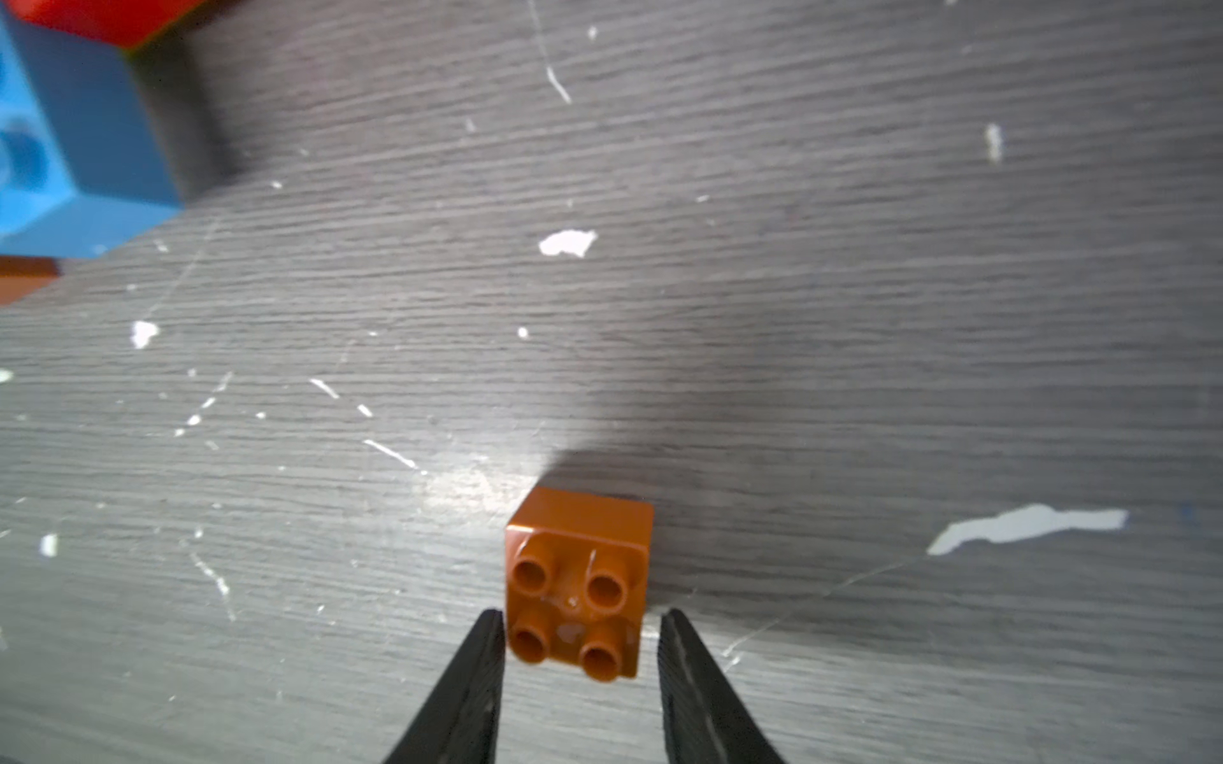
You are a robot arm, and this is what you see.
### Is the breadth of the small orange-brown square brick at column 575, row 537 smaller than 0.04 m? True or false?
true

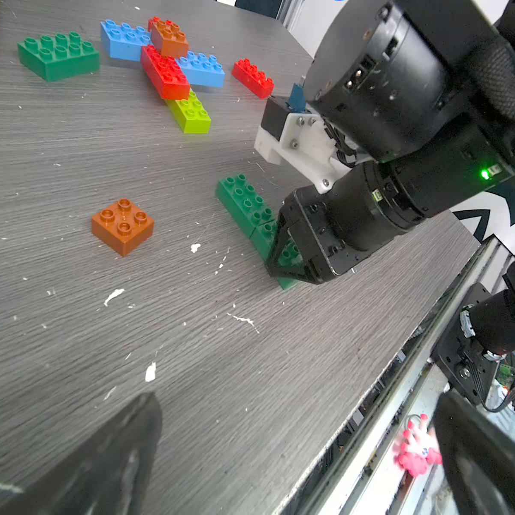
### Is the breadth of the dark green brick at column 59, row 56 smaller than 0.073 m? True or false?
true

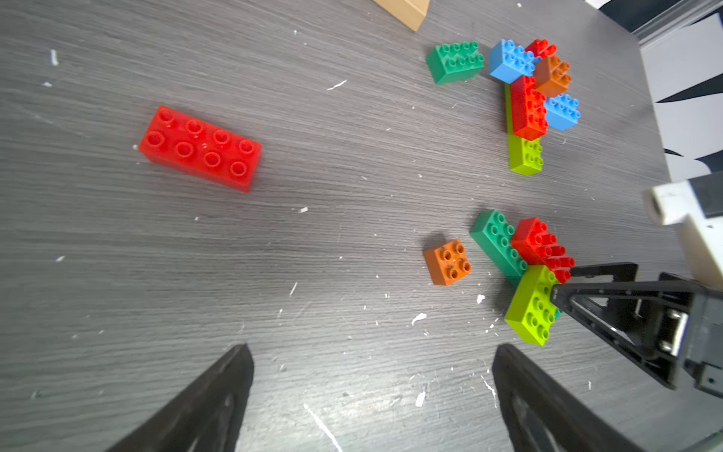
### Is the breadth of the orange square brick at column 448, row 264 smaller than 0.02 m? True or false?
false

